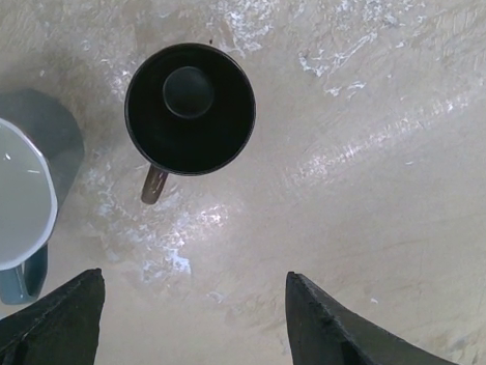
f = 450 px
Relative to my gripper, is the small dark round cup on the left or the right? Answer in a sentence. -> Measured against the claw, the small dark round cup lies left.
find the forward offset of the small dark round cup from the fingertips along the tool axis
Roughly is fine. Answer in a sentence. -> The axial distance from the jaws to the small dark round cup is 175 mm.
